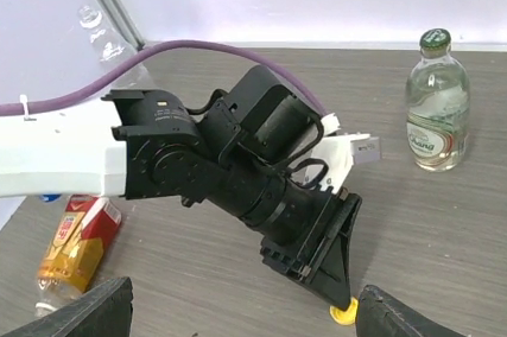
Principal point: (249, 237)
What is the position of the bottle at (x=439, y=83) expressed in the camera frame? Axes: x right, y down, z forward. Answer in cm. (18.9, -15.4, 46.0)
